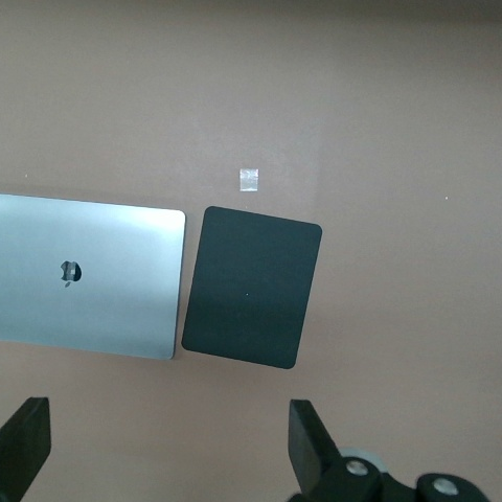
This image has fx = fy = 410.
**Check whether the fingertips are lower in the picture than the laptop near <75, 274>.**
yes

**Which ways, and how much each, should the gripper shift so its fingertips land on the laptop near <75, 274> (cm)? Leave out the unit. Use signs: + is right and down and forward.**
(-16, +0, +40)

